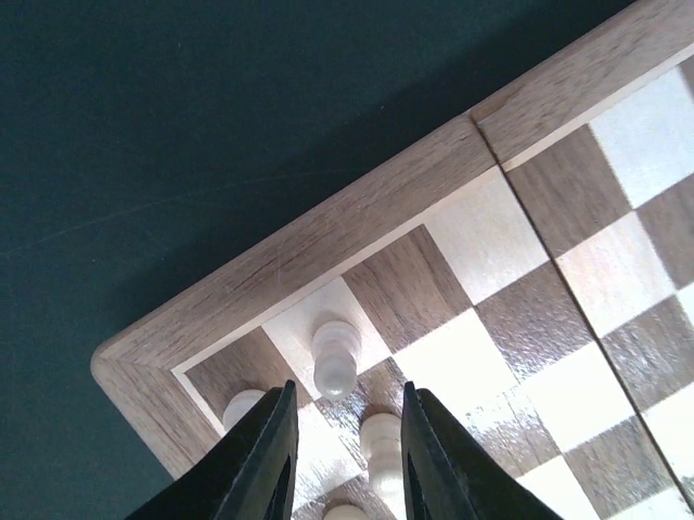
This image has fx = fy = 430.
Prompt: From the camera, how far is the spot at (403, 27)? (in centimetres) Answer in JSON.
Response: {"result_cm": 14}

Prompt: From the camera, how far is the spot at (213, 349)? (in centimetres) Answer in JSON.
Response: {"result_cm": 13}

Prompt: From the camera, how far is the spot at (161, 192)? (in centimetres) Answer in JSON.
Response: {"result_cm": 15}

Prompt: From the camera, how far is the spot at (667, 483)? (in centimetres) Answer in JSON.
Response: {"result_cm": 14}

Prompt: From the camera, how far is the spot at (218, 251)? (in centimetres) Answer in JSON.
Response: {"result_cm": 15}

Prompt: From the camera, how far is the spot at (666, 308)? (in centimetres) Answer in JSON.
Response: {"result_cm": 13}

